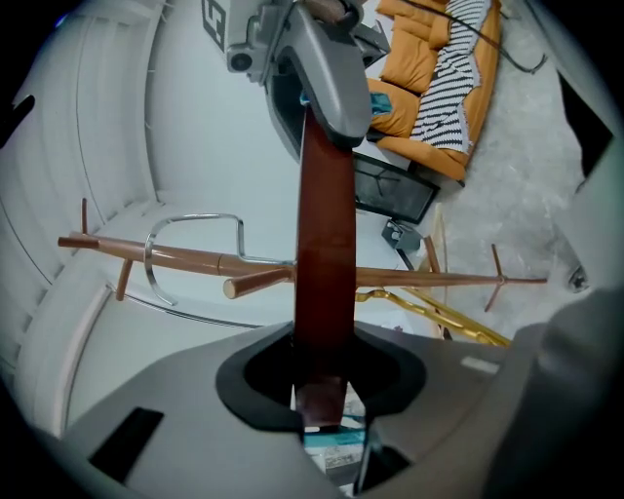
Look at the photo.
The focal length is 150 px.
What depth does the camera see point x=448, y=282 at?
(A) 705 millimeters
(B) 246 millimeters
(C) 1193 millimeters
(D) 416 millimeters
B
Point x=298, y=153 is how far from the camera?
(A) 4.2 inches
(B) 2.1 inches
A
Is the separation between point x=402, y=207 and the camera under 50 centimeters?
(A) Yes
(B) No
B
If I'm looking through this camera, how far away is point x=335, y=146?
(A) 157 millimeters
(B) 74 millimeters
B
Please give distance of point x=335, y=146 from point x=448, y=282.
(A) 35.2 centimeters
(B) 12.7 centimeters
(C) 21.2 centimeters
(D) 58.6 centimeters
A
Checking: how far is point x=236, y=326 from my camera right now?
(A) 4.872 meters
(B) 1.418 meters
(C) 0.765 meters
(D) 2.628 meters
C
